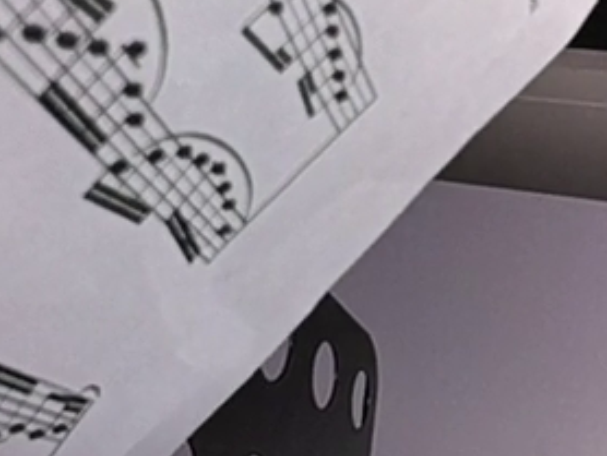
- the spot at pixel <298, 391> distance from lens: 0.7 ft
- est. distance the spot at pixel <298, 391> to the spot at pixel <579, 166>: 8.8 ft
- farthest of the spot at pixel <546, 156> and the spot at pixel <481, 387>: The spot at pixel <546, 156>
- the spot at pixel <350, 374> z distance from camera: 0.8 ft
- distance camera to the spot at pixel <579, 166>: 8.7 ft
